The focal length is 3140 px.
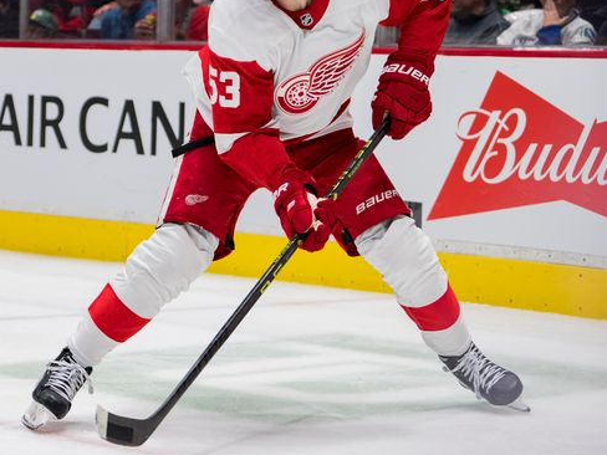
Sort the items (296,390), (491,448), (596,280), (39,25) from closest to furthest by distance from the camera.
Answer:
(491,448) < (296,390) < (596,280) < (39,25)

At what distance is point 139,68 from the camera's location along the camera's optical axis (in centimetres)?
1289

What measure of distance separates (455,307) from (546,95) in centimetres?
330

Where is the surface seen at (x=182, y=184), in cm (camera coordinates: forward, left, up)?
(672, 26, 9)

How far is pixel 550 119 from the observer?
10.3 m

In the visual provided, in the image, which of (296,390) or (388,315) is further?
(388,315)

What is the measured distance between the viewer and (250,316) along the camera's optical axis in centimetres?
994

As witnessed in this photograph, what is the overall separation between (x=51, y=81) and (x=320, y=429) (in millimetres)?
7112

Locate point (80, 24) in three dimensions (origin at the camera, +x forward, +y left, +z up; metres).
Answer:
(13.78, 0.98, 0.89)

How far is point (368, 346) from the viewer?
9.01 m

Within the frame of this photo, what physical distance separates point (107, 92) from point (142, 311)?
668 cm

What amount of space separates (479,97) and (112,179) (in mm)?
2769

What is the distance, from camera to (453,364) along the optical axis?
7.23 metres

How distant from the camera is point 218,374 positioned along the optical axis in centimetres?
798

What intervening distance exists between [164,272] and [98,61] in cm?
679

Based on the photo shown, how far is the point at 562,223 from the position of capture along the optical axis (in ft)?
33.4

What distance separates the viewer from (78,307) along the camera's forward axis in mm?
10468

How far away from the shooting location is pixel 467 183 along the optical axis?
10.7m

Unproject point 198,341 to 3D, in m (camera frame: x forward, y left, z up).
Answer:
(9.11, 0.30, -0.33)

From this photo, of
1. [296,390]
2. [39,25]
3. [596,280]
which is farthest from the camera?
[39,25]

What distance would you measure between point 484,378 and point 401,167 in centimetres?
411

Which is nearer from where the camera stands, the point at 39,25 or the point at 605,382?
the point at 605,382
